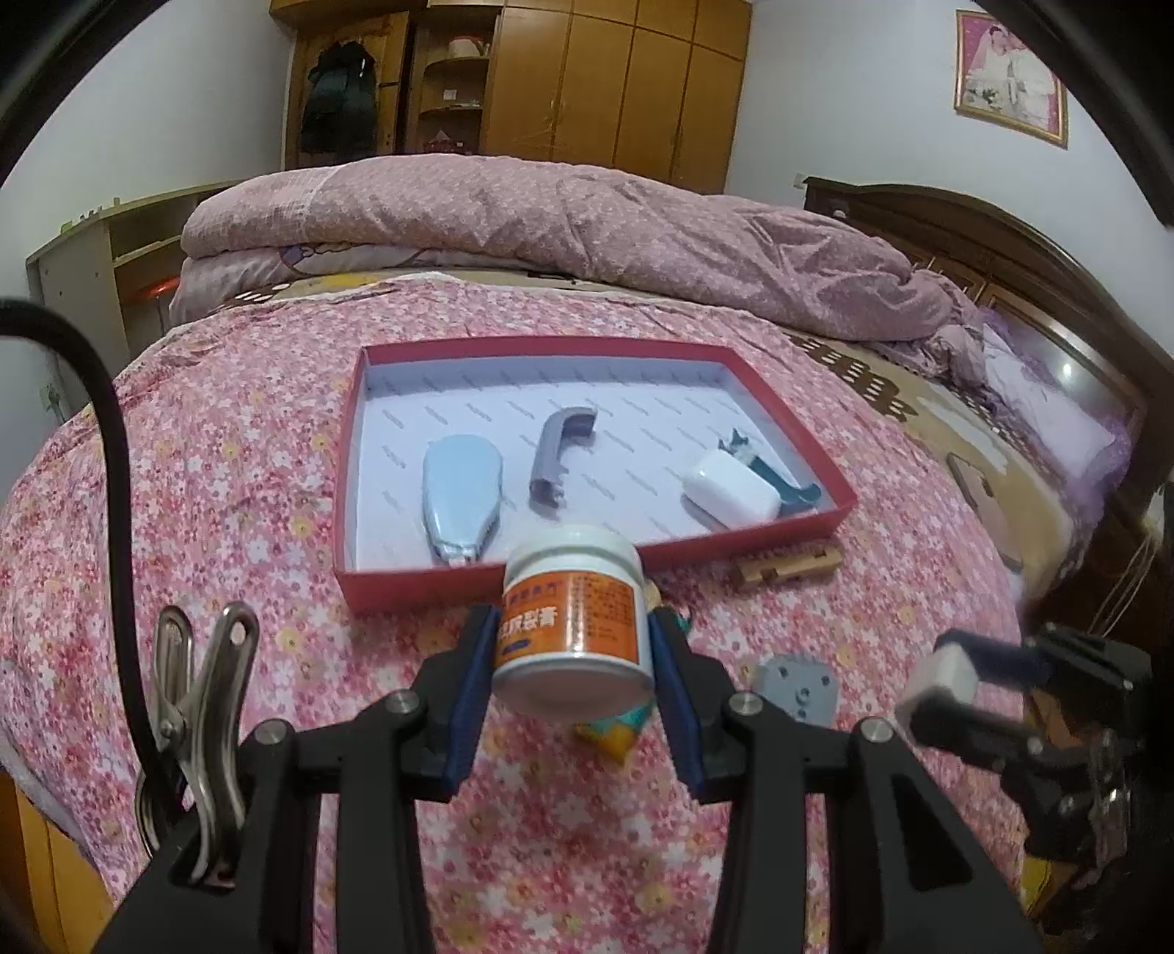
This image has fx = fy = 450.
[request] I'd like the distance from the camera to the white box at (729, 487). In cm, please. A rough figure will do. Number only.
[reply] 23
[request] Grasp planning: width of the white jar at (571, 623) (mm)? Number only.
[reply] 36
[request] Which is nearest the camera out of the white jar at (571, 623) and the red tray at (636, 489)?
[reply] white jar
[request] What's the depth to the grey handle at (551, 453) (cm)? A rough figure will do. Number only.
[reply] 23
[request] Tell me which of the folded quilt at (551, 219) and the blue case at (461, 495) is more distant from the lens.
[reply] folded quilt
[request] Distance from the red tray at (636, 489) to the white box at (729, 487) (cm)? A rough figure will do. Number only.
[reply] 5
